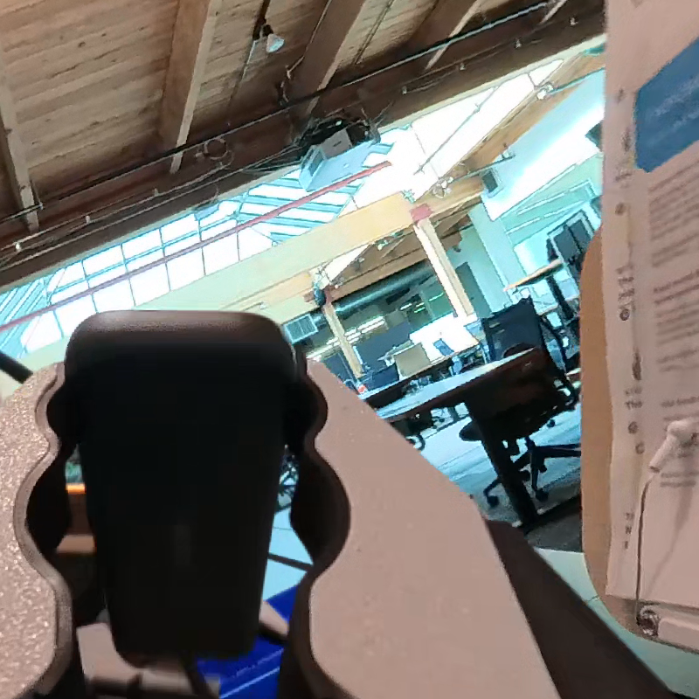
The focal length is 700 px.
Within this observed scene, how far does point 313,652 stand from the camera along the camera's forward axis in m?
0.07

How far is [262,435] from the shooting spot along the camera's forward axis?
13.2 centimetres

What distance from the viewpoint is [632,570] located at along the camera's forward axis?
1.221 feet

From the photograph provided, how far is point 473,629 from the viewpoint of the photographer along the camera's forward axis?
0.08 metres

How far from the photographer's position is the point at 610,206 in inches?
17.70

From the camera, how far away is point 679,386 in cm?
38.3

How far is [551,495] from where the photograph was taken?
3.97 metres

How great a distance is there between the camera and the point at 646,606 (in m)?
0.36
